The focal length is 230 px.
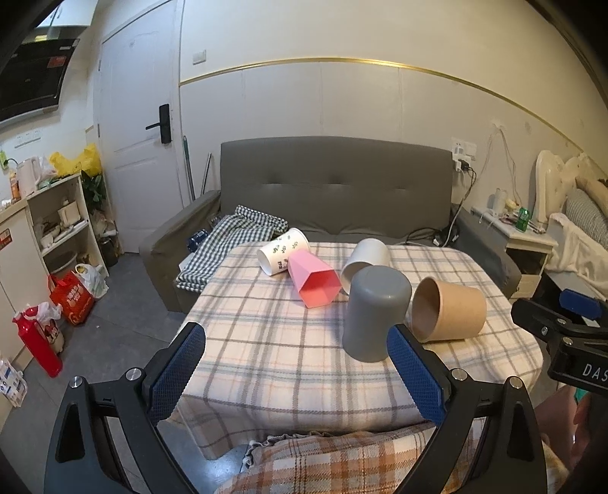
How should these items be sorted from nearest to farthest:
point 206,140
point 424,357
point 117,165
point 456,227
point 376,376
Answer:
point 424,357 < point 376,376 < point 456,227 < point 206,140 < point 117,165

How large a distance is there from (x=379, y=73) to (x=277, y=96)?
0.522m

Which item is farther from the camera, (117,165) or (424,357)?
(117,165)

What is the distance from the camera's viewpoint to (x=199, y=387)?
0.220m

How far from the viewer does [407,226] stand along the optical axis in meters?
1.000

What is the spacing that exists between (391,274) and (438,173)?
37.56 inches

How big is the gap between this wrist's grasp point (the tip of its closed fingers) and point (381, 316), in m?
0.123

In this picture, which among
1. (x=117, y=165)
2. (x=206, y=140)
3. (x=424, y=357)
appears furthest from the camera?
(x=117, y=165)

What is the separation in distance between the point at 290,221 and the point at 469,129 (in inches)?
43.24

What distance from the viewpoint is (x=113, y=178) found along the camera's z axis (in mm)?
1293

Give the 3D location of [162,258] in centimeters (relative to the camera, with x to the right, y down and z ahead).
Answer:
(-48.7, -0.7, 76.3)

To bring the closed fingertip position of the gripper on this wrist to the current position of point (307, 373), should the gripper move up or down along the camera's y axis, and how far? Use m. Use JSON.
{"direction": "down", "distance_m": 0.093}

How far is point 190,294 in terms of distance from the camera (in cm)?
75.3

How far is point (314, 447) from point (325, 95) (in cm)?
121.8

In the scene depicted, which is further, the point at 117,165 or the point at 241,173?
the point at 117,165

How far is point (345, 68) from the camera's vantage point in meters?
0.815

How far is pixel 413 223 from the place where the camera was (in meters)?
0.990

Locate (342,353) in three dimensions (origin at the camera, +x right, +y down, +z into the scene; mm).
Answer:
(58, 114, 268)

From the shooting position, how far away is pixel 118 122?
41.93 inches

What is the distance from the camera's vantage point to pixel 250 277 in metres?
0.418

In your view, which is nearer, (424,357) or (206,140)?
(424,357)

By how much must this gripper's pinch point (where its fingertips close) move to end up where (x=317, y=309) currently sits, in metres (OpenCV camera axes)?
(0.032, 0.038, 0.209)

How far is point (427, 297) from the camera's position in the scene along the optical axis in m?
0.296

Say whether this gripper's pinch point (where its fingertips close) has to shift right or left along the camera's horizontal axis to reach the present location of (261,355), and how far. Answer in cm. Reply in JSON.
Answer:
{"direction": "left", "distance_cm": 4.1}

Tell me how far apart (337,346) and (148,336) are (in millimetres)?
985

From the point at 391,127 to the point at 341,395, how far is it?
1142 mm

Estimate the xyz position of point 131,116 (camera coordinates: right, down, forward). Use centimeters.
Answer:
(-108.8, -95.5, 104.4)
